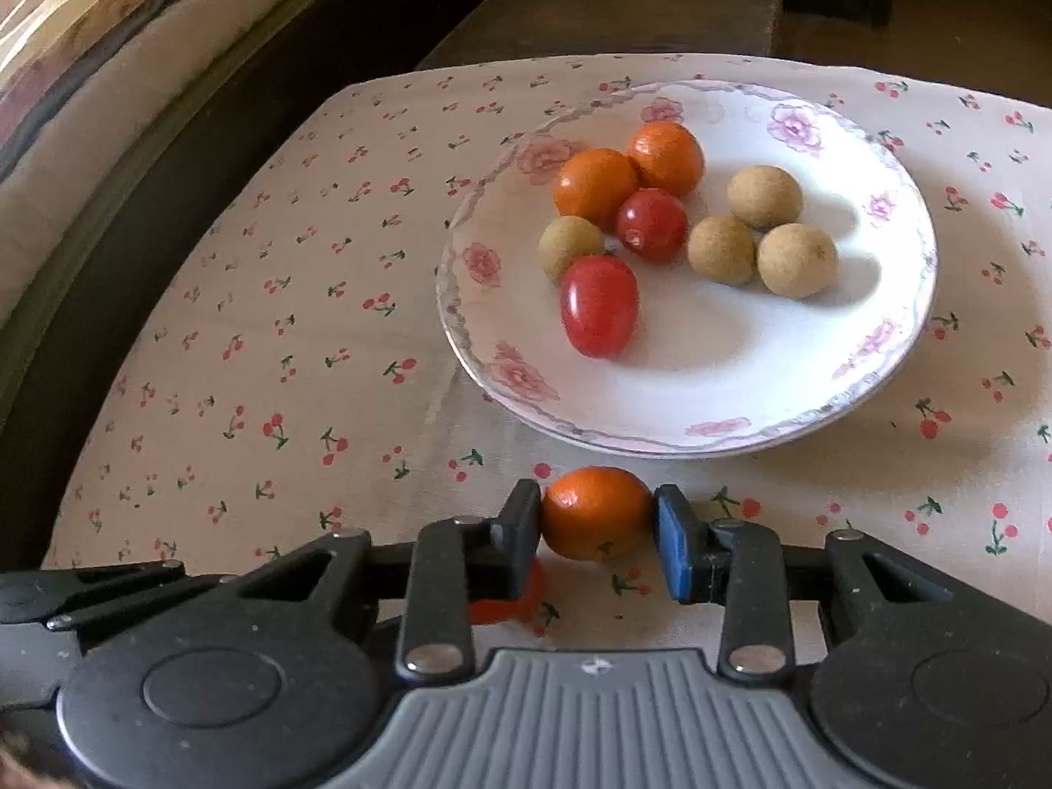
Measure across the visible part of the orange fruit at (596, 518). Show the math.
Real span ≈ 2.5 cm
Opposite edges: (595, 562), (599, 466)
Span in pixels = √((599 − 595)² + (562 − 466)²) = 96 px
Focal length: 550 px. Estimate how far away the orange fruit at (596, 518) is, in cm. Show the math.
Depth = focal length × real span ÷ span in pixels = 550 × 2.5 ÷ 96 = 14.3 cm
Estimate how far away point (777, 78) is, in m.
0.270
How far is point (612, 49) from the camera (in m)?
0.339
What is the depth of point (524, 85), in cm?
32.1
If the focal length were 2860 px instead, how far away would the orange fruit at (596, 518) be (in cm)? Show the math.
Depth = focal length × real span ÷ span in pixels = 2860 × 2.5 ÷ 96 = 74.5 cm
